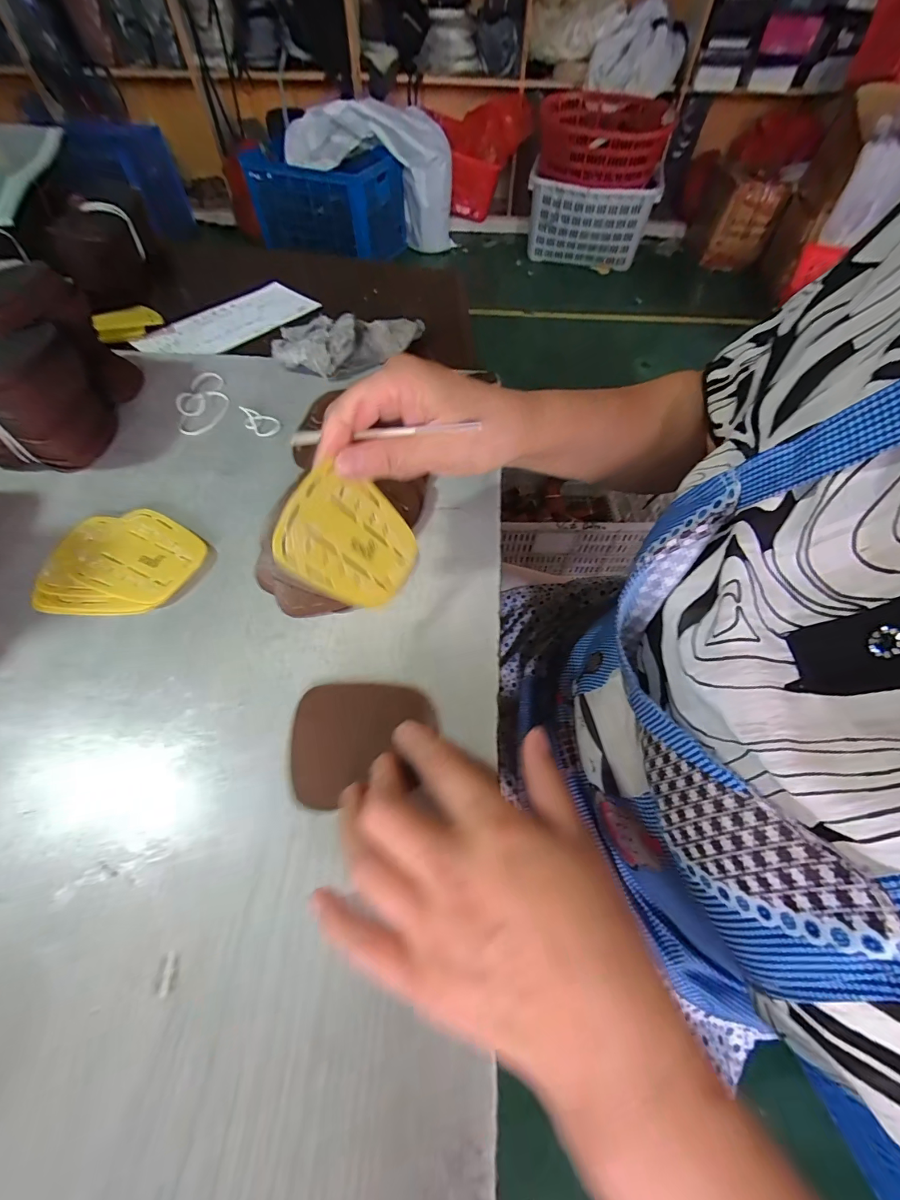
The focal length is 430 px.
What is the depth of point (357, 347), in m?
0.453
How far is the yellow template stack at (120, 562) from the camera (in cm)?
31.6
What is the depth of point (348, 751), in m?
0.256
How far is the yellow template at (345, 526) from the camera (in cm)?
25.8
